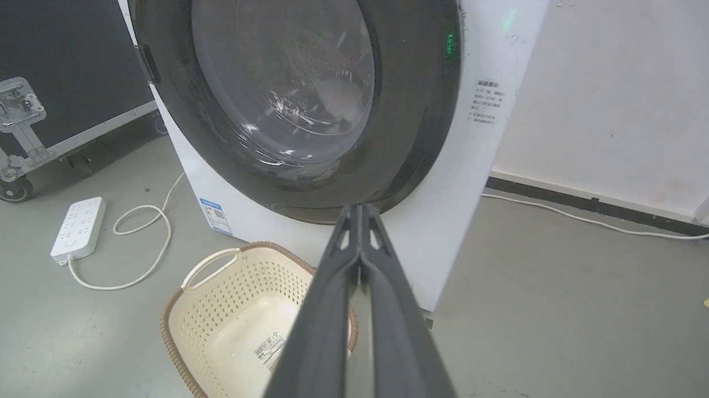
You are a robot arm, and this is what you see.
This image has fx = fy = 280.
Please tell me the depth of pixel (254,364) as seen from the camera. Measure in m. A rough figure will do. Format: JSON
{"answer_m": 0.51}
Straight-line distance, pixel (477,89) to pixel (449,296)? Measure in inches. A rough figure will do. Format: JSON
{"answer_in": 19}
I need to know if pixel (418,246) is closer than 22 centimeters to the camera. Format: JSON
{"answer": false}
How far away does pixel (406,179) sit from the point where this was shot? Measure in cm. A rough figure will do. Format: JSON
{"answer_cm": 34}
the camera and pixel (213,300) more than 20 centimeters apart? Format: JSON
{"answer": true}
